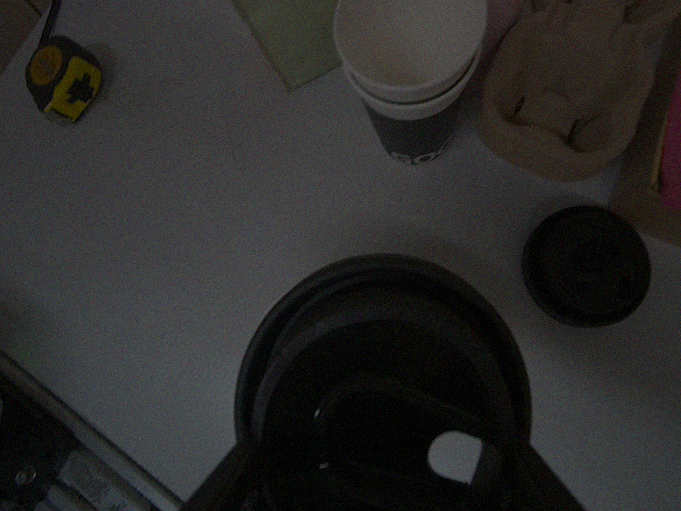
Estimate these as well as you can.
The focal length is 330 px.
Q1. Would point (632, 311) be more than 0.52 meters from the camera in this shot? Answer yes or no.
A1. No.

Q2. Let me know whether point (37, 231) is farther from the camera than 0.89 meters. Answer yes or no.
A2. No.

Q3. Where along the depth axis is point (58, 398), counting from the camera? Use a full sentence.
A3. The distance from the camera to point (58, 398) is 0.350 meters.

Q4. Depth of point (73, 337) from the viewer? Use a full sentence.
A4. The range from the camera to point (73, 337) is 0.358 meters.

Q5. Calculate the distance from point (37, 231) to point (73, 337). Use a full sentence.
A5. The direct distance between point (37, 231) and point (73, 337) works out to 0.120 meters.

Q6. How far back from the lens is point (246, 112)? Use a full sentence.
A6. The depth of point (246, 112) is 0.359 meters.

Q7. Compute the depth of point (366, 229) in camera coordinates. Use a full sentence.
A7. Point (366, 229) has a depth from the camera of 0.302 meters.

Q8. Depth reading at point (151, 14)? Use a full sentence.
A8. The z-distance from the camera to point (151, 14) is 0.418 meters.

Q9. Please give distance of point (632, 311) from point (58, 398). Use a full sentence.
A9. The Euclidean distance from point (632, 311) to point (58, 398) measures 0.499 meters.

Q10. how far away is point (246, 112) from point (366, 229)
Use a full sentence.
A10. The estimated distance from point (246, 112) to point (366, 229) is 0.176 meters.

